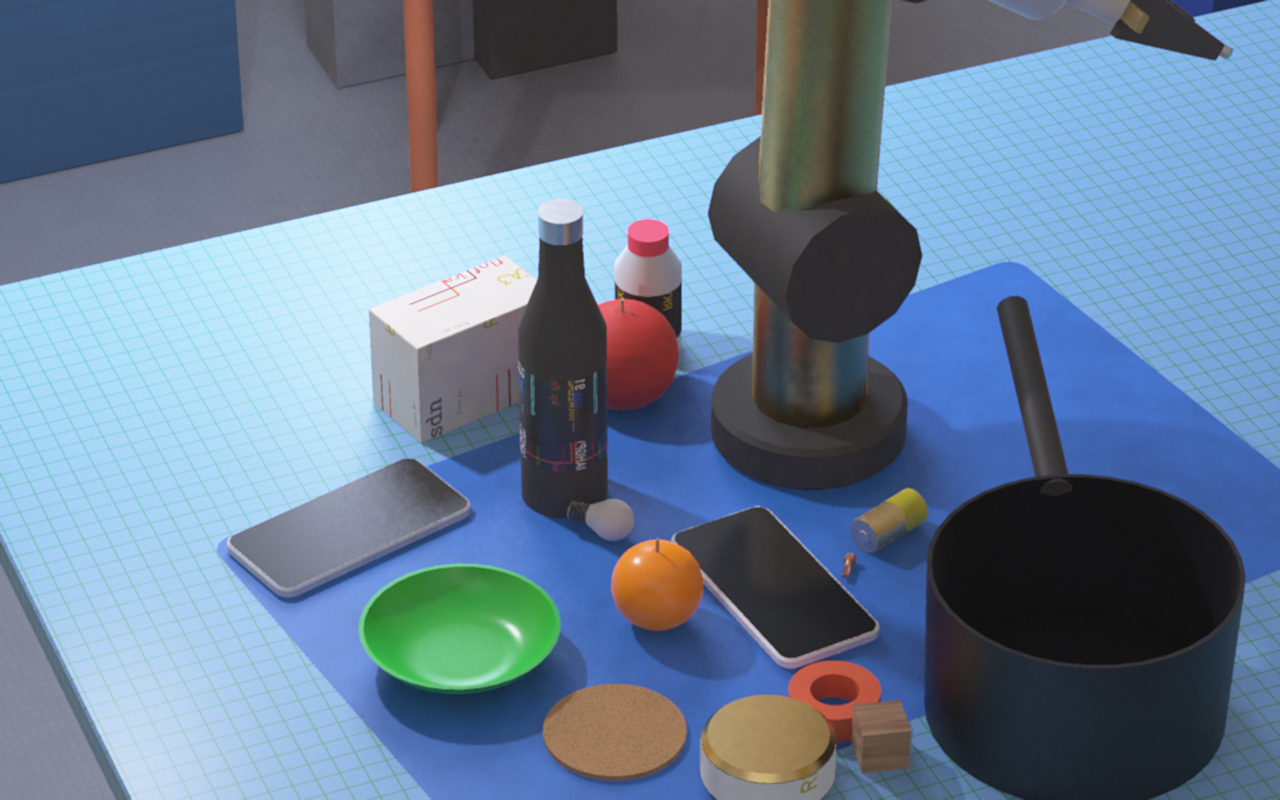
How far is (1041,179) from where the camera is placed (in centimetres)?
317.5

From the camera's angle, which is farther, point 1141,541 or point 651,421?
point 651,421

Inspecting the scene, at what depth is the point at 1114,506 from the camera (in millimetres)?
2674

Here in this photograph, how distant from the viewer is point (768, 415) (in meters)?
2.86

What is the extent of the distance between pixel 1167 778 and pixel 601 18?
2.21 m

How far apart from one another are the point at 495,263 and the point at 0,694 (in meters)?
1.02

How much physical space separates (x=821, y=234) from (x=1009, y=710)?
36.9cm

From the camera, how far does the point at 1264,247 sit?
10.159 feet

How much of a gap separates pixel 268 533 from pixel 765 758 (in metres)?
0.43

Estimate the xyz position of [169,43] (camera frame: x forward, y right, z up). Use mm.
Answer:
(4445, -509, 385)

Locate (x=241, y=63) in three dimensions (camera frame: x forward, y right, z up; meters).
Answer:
(4.669, -0.452, 0.382)

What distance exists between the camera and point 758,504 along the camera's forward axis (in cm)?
283.4

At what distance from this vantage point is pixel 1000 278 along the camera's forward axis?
3.06m

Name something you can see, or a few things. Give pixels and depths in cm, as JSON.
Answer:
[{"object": "bottle", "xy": [562, 373], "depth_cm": 275.1}, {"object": "bolt", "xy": [849, 563], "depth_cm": 276.9}]

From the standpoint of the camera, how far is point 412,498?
111.26 inches

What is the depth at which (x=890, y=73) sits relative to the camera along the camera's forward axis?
183.04 inches

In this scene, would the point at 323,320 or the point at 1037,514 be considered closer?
the point at 1037,514

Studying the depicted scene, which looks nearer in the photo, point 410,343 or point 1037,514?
point 1037,514
